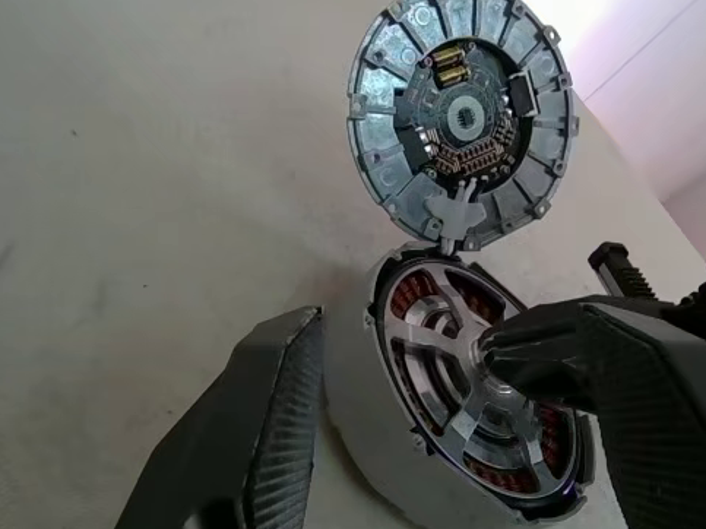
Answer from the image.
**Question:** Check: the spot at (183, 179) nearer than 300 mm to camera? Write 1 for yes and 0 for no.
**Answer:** 1

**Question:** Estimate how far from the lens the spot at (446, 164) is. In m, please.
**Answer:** 0.196 m

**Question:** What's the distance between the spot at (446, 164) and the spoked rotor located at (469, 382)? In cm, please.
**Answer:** 7.5 cm

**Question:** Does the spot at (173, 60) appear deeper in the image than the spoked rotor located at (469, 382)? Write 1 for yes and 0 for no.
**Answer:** 1

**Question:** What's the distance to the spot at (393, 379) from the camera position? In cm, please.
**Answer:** 14.6 cm

